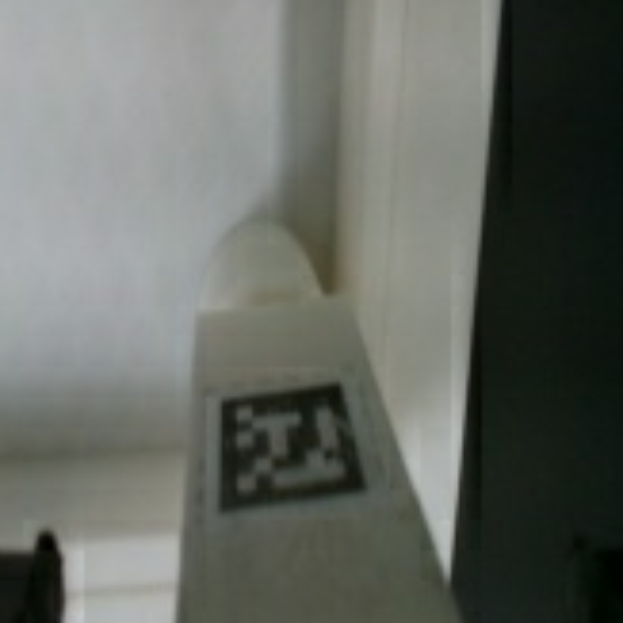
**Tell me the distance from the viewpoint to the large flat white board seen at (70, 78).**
The large flat white board seen at (70, 78) lies at roughly 5.4 inches from the camera.

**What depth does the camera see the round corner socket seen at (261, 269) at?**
Seen from the camera, the round corner socket seen at (261, 269) lies at a depth of 5.2 inches.

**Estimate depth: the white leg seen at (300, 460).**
Measured from the camera, the white leg seen at (300, 460) is 3.5 inches away.

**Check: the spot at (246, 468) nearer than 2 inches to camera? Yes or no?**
no

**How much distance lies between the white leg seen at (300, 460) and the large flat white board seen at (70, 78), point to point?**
Straight-line distance, the white leg seen at (300, 460) to the large flat white board seen at (70, 78): 3.3 inches.

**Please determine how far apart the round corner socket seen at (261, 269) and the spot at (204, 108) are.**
Measured point to point, the round corner socket seen at (261, 269) and the spot at (204, 108) are 1.2 inches apart.

